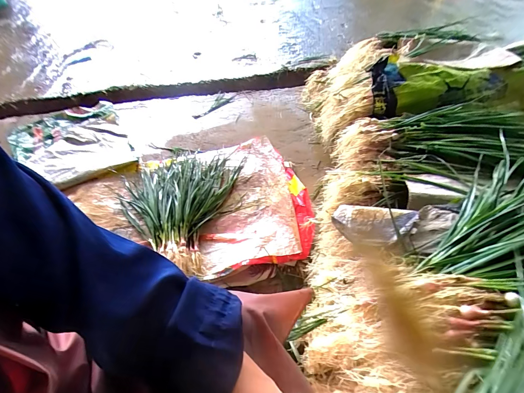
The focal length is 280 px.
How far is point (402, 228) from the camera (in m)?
0.561
